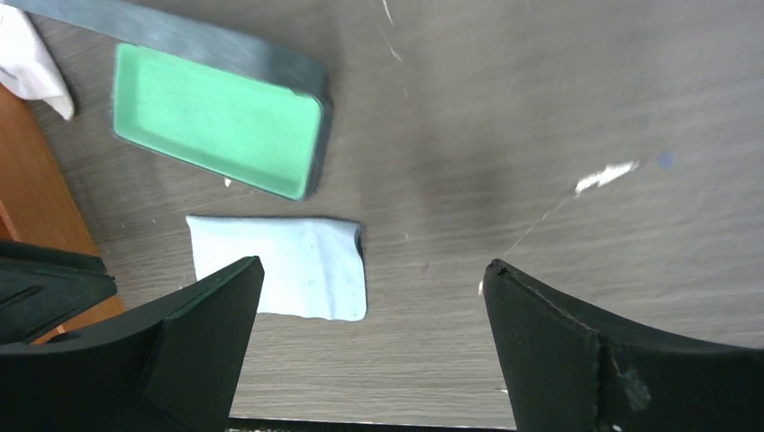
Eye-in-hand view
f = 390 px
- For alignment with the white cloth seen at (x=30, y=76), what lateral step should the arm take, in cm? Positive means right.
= -26.4
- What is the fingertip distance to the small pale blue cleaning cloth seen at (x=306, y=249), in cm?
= 12.1
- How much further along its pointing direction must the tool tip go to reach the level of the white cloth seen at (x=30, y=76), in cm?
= 19.6
